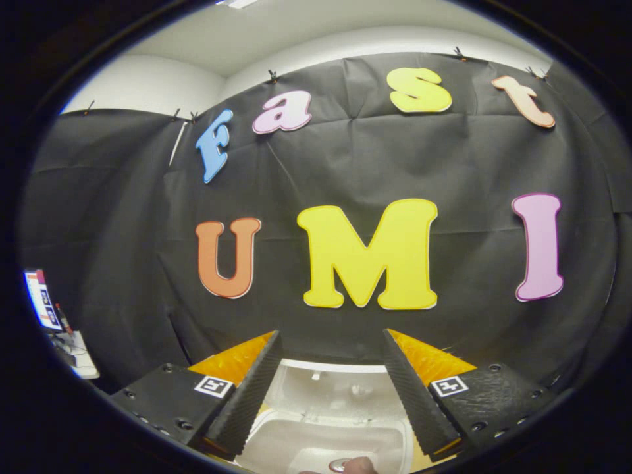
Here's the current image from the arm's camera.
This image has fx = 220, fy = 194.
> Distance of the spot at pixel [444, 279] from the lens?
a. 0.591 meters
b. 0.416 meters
b
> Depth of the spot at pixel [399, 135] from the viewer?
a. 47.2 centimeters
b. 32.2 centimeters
a
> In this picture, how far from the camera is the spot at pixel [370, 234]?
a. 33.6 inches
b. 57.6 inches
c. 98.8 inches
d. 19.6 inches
d
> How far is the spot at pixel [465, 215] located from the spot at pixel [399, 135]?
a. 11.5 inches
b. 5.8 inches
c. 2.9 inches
a
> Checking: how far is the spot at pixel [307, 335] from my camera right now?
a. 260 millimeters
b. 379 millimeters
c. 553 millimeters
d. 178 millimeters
c
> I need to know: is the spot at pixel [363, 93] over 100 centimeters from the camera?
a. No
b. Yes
a
